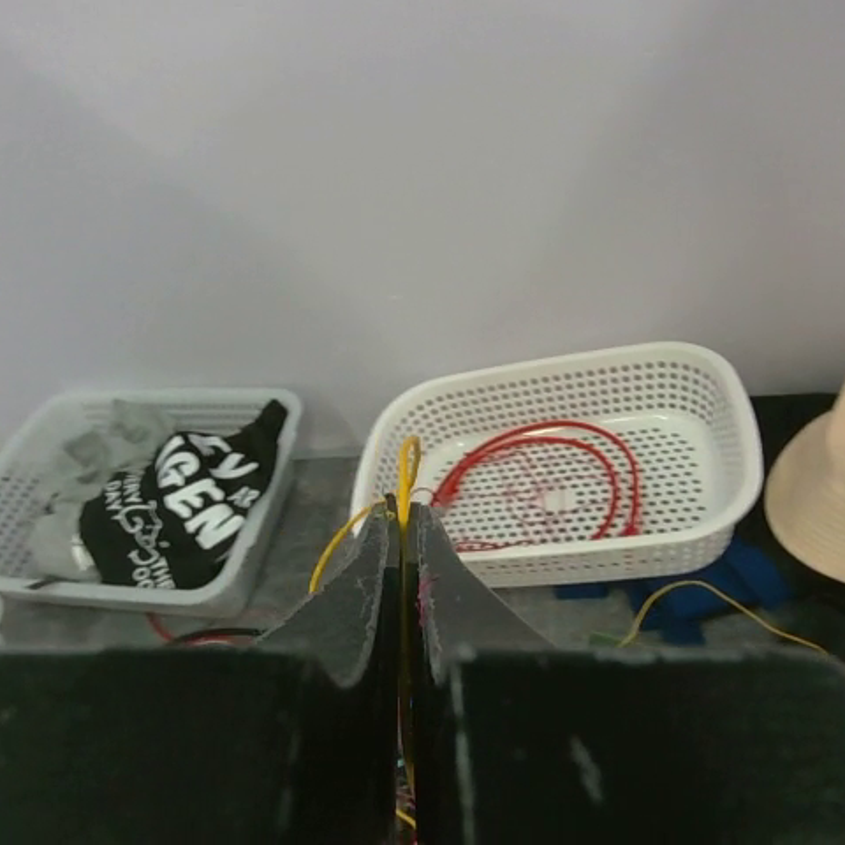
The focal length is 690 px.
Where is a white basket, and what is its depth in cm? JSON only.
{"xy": [673, 400], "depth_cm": 69.4}
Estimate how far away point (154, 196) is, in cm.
63.3
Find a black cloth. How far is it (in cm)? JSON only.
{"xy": [161, 529], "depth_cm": 64.2}
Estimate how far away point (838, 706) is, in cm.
3.2
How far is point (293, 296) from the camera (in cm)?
70.2
